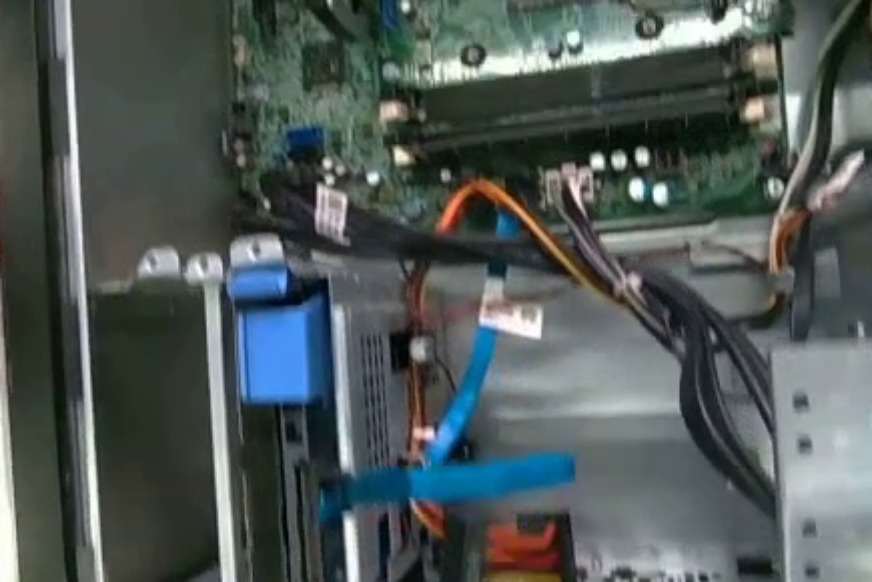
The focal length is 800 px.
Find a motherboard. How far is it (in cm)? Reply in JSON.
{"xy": [524, 5], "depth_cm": 34.9}
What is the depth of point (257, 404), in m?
0.24
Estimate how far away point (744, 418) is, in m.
0.29
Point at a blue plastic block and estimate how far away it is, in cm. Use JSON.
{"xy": [283, 340], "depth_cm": 23.6}
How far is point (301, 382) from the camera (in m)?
0.23
